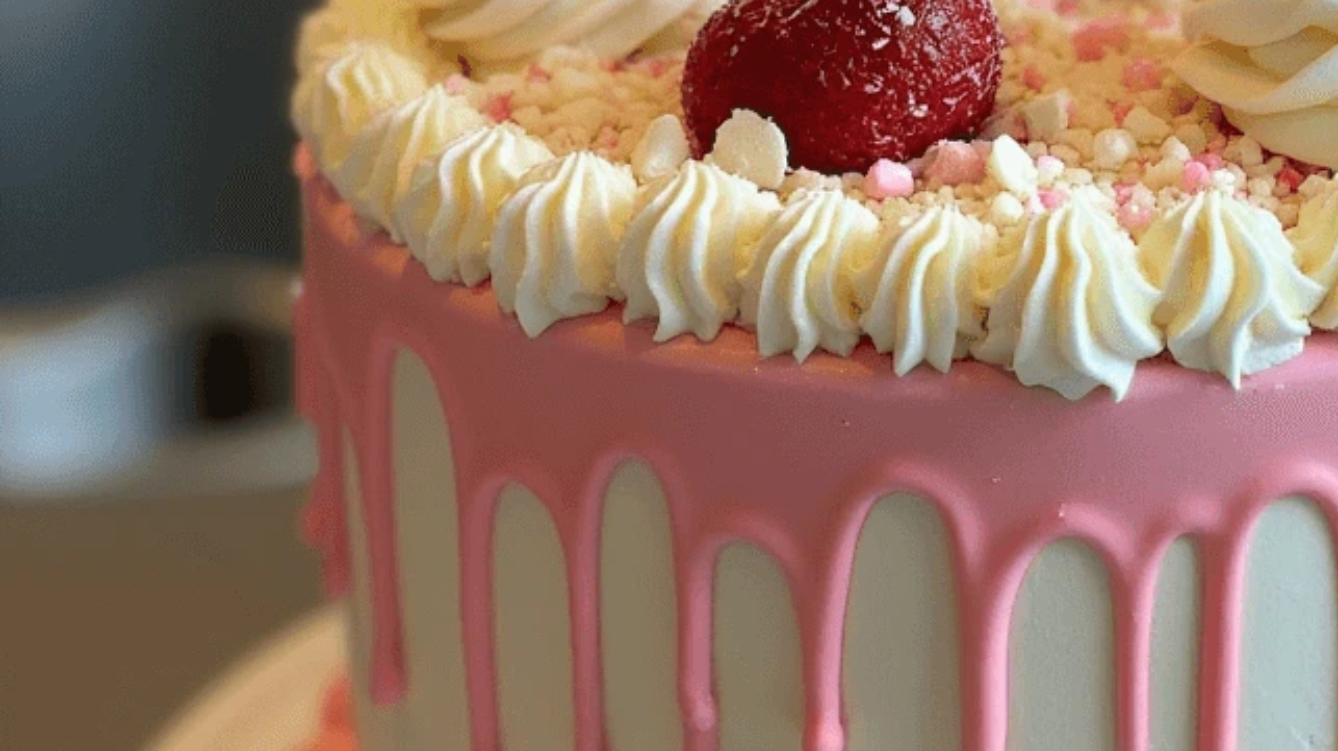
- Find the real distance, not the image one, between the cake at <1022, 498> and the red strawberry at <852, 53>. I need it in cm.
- Around 5.5 cm.
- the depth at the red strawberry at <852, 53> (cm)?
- Around 48.9 cm.
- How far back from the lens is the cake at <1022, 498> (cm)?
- Around 47.6 cm.
